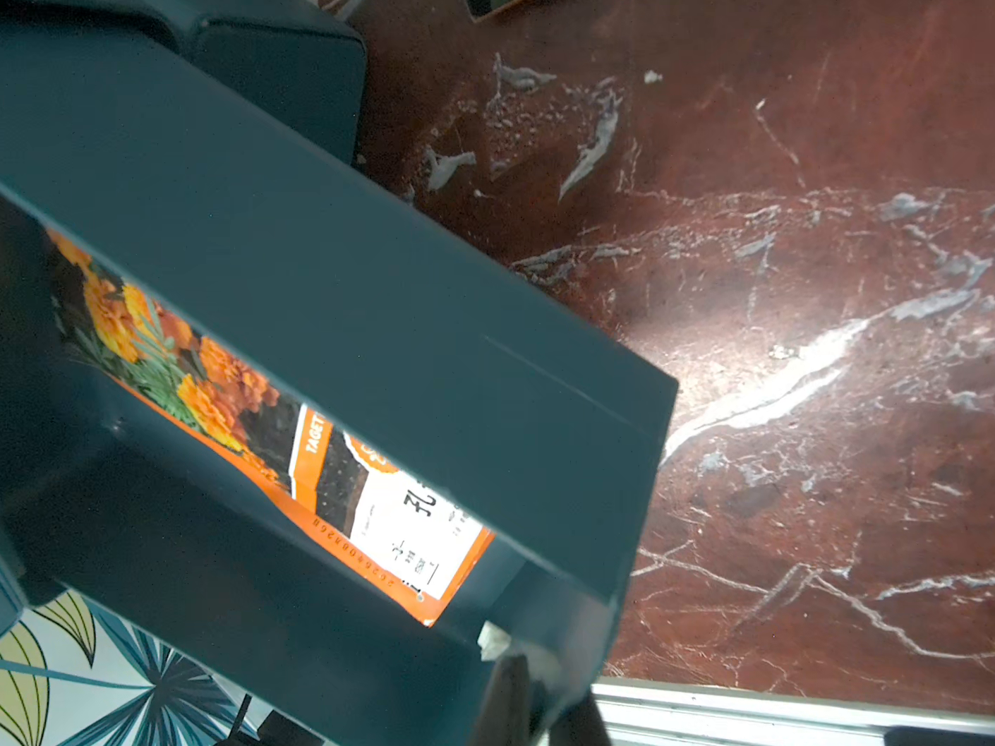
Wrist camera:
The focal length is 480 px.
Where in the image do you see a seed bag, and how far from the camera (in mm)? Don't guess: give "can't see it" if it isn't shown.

(279, 433), 163 millimetres

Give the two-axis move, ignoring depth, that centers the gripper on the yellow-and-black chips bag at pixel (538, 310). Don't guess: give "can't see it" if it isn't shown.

can't see it

